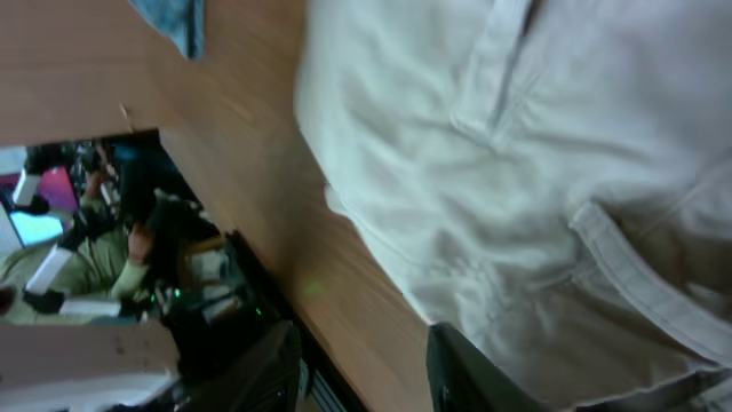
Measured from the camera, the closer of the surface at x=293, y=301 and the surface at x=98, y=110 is the surface at x=293, y=301.
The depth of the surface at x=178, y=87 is 57.5cm.
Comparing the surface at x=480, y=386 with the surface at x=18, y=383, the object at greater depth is the surface at x=18, y=383.
